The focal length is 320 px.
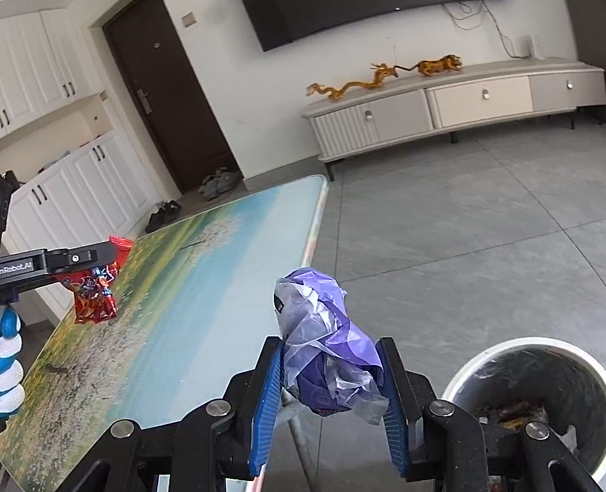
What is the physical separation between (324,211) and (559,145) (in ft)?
4.19

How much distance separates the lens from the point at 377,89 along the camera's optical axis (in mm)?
1526

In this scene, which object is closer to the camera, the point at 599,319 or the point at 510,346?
the point at 510,346

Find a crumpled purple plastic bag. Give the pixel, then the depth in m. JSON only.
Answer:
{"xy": [328, 352], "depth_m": 0.104}

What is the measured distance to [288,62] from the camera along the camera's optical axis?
1.65m

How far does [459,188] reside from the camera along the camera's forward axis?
1.22 meters

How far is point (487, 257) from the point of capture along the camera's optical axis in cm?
85.3

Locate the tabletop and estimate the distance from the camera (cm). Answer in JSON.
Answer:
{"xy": [197, 305], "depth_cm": 36.8}

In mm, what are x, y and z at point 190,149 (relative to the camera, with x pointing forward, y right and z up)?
(2723, -1023, 876)

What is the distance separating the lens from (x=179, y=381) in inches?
10.78

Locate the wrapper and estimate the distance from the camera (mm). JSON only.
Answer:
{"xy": [97, 295], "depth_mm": 219}

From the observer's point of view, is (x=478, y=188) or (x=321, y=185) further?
(x=478, y=188)

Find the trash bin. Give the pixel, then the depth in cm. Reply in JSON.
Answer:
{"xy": [532, 358], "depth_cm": 34.0}

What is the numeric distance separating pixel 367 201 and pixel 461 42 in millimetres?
1146

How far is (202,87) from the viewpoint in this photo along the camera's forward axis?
1831 mm

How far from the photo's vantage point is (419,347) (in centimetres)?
71.2

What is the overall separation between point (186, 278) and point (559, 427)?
0.59m

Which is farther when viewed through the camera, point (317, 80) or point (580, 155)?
point (317, 80)

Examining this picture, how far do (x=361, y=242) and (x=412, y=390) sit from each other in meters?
1.10

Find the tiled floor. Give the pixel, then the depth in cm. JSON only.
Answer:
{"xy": [506, 231], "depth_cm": 90.4}

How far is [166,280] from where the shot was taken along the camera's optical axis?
0.46 m

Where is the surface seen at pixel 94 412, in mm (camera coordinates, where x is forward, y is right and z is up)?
(279, -247, -185)

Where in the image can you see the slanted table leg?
(307, 457)
